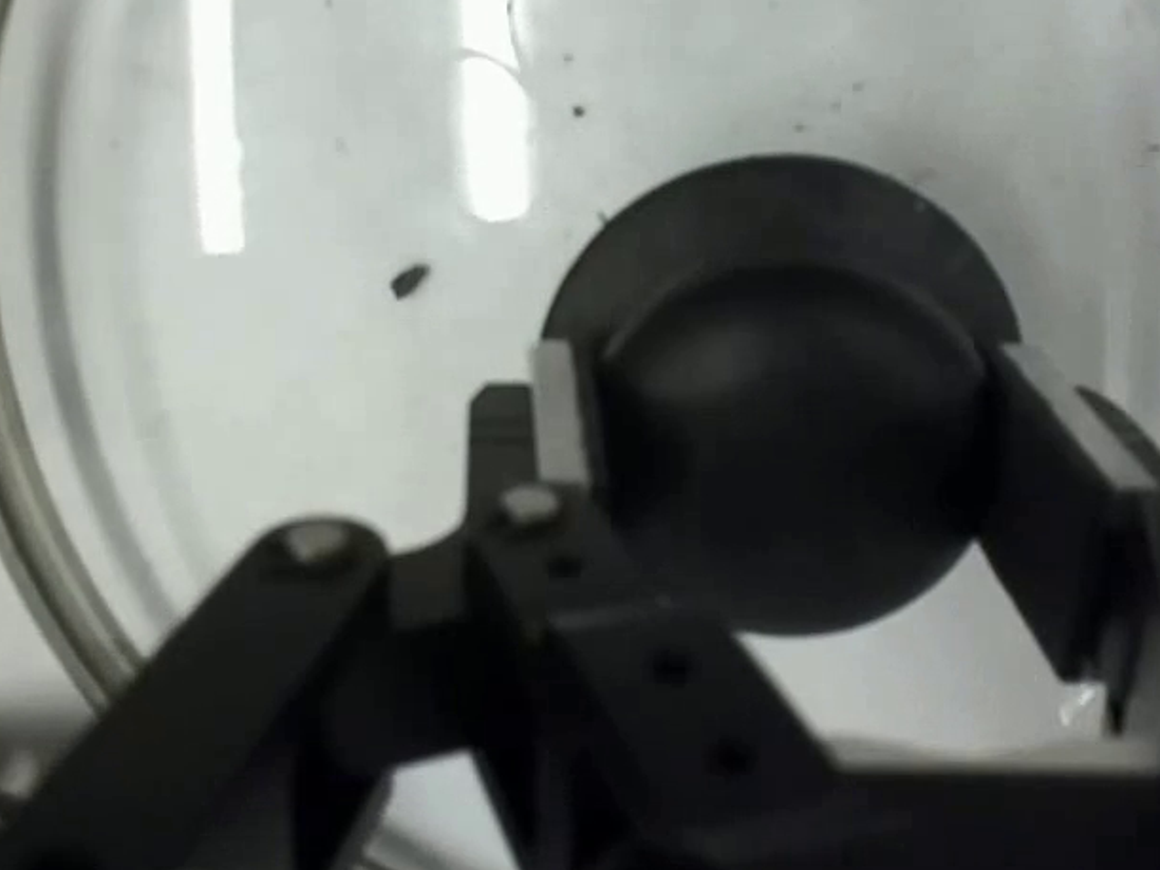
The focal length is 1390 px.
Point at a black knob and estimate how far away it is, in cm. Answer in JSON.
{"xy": [805, 500], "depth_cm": 15.5}
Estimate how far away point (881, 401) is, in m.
0.153
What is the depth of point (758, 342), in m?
0.154
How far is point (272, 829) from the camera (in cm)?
9.5
